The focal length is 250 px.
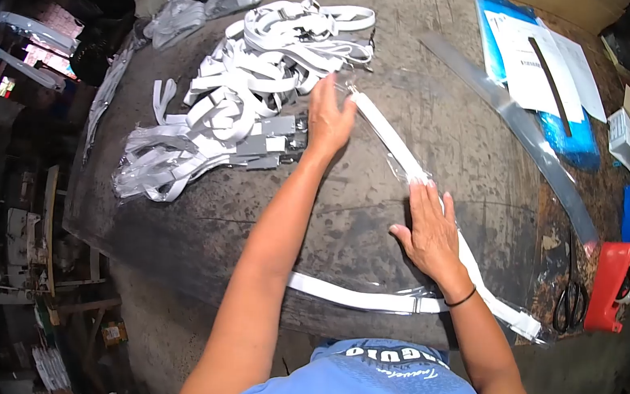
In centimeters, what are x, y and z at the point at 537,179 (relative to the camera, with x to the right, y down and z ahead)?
(44.7, -3.8, 34.9)

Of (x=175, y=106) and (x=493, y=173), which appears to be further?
(x=175, y=106)

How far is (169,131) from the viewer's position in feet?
1.743

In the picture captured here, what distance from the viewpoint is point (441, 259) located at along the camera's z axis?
33.9cm

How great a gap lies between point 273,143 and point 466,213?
397 millimetres

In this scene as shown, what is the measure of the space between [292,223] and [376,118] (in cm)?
25.8

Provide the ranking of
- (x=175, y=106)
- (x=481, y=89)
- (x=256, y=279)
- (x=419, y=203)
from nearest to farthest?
(x=256, y=279)
(x=419, y=203)
(x=481, y=89)
(x=175, y=106)

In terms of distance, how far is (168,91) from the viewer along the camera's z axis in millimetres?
621

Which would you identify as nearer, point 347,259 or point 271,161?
point 347,259

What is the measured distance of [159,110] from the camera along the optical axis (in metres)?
0.622

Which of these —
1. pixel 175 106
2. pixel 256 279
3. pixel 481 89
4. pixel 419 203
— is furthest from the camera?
pixel 175 106

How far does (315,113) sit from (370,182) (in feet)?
0.524

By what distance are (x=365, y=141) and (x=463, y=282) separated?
0.311 metres

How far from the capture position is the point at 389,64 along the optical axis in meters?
0.474

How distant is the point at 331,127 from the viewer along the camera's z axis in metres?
0.409

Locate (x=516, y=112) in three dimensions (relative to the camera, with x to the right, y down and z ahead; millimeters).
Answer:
(415, -180, 366)

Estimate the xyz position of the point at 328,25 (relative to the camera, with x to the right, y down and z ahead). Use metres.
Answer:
(0.024, -0.394, 0.472)

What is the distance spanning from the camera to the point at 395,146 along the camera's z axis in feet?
1.442

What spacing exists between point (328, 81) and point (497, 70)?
0.386 meters

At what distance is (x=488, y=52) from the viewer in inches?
15.80

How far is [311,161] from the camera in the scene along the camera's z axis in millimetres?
399

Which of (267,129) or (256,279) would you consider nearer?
(256,279)

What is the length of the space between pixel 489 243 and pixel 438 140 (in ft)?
0.720
